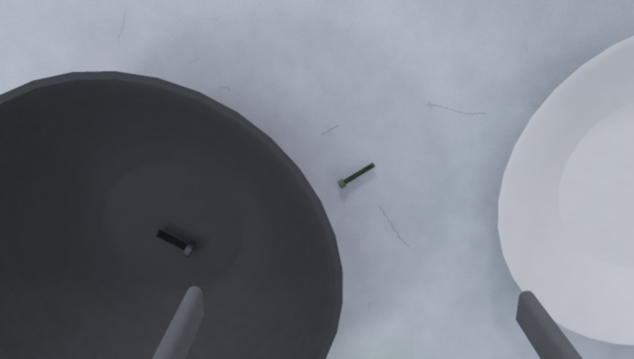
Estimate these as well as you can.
Input: What distance separates the bolt at <354, 176> from the camera? Report lengths in centimetres. No need to be exact. Number only.
Output: 26
Input: Depth to the bowl at <137, 182>, please. Report lengths in centimetres. No need to be exact. Number only.
Output: 26
Input: From the viewpoint of this shot, is the spot at <300, 92> under 18 centimetres away?
Output: no
